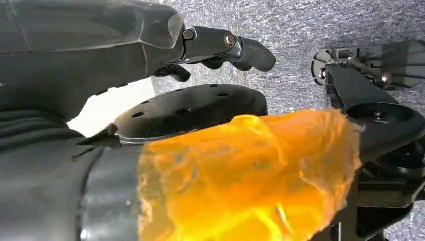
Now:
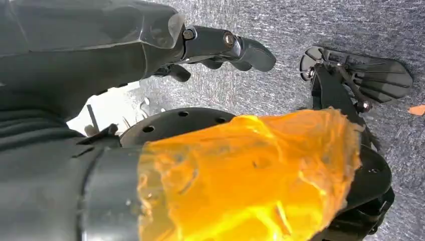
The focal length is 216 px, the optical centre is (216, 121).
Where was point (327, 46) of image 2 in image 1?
[334, 46]
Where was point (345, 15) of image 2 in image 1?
[343, 13]
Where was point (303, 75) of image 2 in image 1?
[317, 80]
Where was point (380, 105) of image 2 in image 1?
[410, 91]
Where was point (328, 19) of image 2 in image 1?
[328, 22]
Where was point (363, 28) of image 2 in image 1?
[366, 20]
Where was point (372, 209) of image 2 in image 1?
[413, 161]
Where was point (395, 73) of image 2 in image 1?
[416, 53]
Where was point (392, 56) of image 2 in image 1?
[406, 38]
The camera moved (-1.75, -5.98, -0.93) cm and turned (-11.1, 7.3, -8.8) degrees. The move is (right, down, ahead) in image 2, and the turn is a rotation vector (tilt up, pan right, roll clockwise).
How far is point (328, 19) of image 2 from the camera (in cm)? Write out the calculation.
In image 1: (328, 22)
Lens distortion: small
With the camera's turn undone = (328, 22) rotated by (11.1, -7.3, 8.8) degrees = (322, -8)
Shift in y = -8 − 19 = -27 px
Pixels from centre = -8 − 121 = -129 px
Depth = (focal length × move down − pixels from centre × move ahead) ÷ shift = (216 × (-5.98) − (-129) × (-0.93)) ÷ (-27) = (-1291.68 − 119.97) ÷ (-27) = -1411.65 ÷ (-27) = 52.3 cm
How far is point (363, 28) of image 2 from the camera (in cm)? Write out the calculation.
In image 1: (366, 20)
Lens distortion: small
With the camera's turn undone = (366, 20) rotated by (11.1, -7.3, 8.8) degrees = (358, -1)
Shift in y = -1 − 28 = -29 px
Pixels from centre = -1 − 121 = -122 px
Depth = (focal length × move down − pixels from centre × move ahead) ÷ shift = (216 × (-5.98) − (-122) × (-0.93)) ÷ (-29) = (-1291.68 − 113.46) ÷ (-29) = -1405.14 ÷ (-29) = 48.5 cm
